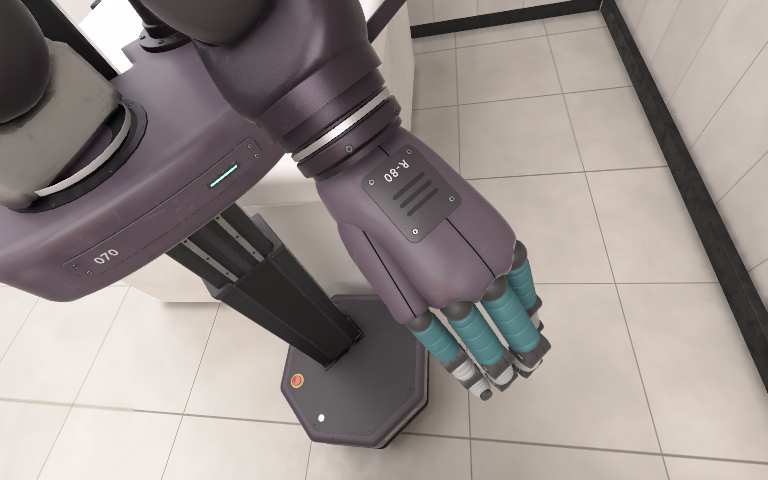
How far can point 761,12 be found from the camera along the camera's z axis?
1.182 m

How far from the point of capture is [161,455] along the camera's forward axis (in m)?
1.443

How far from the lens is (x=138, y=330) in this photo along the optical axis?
1.781 m

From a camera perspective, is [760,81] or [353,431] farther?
[760,81]

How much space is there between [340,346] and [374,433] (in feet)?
0.947

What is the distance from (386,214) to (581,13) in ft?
9.925

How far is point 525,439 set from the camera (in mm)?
1227

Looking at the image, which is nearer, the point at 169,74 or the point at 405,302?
the point at 405,302

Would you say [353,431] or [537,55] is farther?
[537,55]

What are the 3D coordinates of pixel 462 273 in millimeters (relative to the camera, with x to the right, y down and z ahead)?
(37, 16, 166)

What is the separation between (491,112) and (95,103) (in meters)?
2.076

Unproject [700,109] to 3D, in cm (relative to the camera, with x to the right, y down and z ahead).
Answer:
(134.1, -55.3, 149.1)

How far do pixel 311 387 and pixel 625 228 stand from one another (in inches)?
57.76

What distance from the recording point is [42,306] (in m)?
1.994

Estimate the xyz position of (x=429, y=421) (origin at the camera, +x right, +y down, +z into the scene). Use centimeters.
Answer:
(17.0, 67.8, 131.4)

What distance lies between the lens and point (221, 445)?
1417 mm

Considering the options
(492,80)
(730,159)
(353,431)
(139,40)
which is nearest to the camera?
(139,40)

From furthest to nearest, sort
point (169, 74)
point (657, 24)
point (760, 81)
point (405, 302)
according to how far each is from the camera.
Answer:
point (657, 24)
point (760, 81)
point (169, 74)
point (405, 302)

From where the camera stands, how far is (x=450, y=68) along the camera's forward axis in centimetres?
237.2

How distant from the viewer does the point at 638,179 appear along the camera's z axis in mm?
1662

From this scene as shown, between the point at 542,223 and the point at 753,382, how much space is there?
87.9 centimetres

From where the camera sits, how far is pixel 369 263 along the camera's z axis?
0.171m

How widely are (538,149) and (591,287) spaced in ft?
2.619
